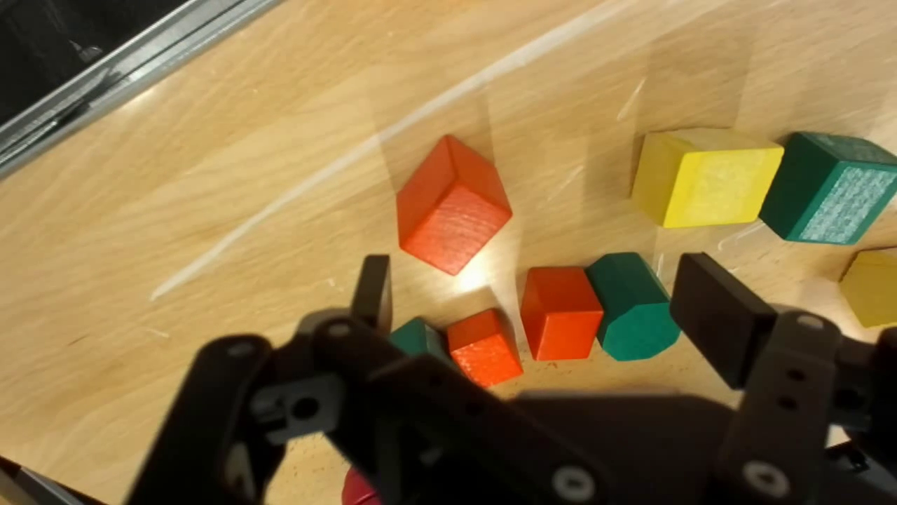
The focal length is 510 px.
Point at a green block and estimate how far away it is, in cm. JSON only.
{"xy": [832, 188], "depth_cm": 20.4}
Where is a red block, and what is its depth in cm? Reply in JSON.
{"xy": [453, 207], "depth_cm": 18.0}
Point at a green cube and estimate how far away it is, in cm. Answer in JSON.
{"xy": [415, 337], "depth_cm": 25.4}
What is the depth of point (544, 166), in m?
0.218
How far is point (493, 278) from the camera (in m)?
0.254
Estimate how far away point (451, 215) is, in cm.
18.2
